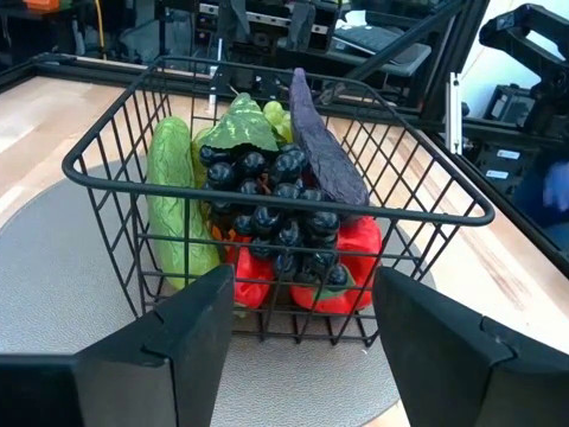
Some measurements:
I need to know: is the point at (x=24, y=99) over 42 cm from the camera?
yes
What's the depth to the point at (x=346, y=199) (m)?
approx. 0.259 m
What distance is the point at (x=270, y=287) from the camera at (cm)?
approx. 26.1 cm
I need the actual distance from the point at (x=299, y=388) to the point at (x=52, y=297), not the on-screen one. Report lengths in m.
approx. 0.180 m
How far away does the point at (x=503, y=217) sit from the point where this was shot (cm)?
approx. 51.3 cm
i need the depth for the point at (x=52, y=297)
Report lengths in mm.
approx. 260 mm
